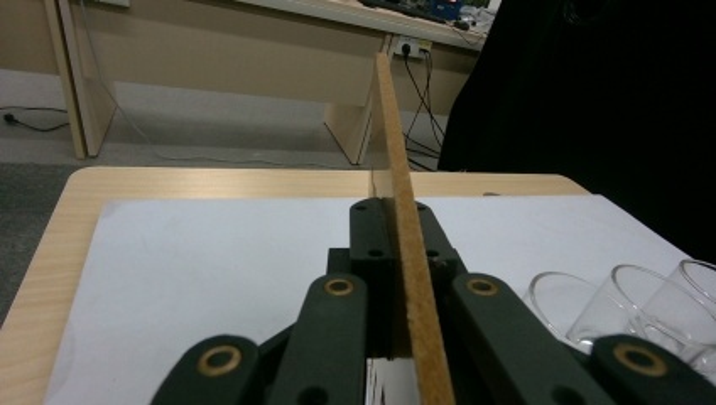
Measured point to point, the trivet at (x=406, y=210) and pixel (x=497, y=152) are 1673 millimeters apart.
A string stretched from pixel (x=168, y=176) to pixel (x=70, y=179) would measure 92 millimeters.
Judging by eye, the trivet at (x=406, y=210) is 81 millimeters from the camera.
From the viewpoint of this photo, pixel (x=168, y=176) is 422 millimeters away.
